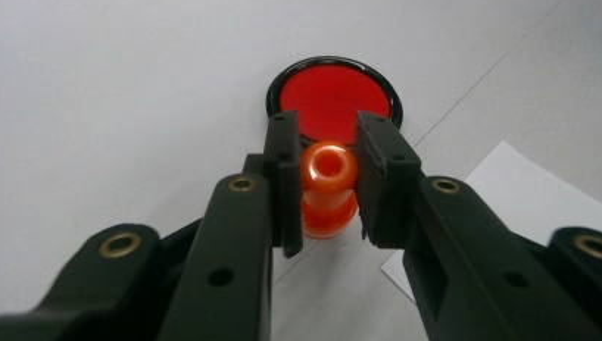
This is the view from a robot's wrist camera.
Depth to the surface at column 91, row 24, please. Approx. 19.9 cm
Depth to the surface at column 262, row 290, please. Approx. 5.1 cm
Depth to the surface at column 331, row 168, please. Approx. 10.3 cm
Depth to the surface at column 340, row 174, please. Approx. 9.9 cm
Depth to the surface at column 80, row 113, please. Approx. 16.0 cm
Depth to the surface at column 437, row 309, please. Approx. 6.8 cm
